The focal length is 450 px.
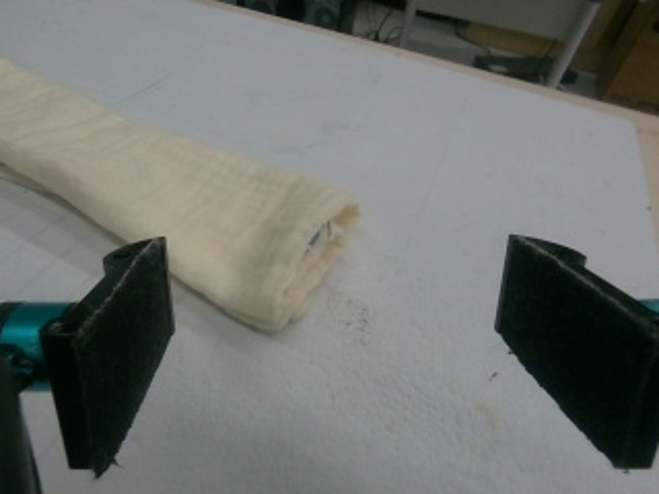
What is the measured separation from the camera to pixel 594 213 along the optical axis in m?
0.273

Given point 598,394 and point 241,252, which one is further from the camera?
point 241,252

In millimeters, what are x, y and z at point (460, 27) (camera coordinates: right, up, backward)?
(717, 1216, -2543)

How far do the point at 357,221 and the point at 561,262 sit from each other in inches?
6.03

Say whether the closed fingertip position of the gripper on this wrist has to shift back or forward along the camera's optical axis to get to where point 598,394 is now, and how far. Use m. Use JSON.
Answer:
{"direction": "back", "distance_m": 0.036}

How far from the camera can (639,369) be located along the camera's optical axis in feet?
0.226

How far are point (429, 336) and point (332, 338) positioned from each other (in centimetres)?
4.1

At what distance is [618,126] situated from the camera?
0.364 meters

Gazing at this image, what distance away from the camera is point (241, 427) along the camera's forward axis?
0.149 m

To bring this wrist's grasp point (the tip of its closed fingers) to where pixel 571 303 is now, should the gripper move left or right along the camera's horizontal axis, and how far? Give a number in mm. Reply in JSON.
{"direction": "right", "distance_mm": 44}

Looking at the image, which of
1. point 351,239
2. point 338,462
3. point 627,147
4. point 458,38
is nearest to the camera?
point 338,462

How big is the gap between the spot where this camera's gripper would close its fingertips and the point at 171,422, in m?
0.081

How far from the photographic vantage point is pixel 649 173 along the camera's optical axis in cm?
31.8

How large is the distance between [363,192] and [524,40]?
234.6 centimetres

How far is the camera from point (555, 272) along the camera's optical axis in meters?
0.086

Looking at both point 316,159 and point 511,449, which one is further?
point 316,159

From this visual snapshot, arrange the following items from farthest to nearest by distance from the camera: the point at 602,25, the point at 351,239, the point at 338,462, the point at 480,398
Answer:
the point at 602,25 > the point at 351,239 > the point at 480,398 > the point at 338,462

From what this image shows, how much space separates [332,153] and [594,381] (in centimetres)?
22.1

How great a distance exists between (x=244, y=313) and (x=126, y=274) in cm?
9.3

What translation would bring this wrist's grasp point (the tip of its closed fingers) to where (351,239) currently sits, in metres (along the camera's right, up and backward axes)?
(0.012, 0.010, -0.113)

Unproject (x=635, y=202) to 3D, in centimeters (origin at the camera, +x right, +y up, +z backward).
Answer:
(18.4, 2.7, -28.7)

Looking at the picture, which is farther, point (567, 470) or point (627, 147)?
point (627, 147)

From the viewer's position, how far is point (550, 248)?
9.2cm

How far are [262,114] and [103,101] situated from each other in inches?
4.18

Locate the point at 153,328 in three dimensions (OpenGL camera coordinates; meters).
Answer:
(-0.037, -0.017, -0.090)

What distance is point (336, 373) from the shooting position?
170mm

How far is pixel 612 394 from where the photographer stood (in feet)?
0.242
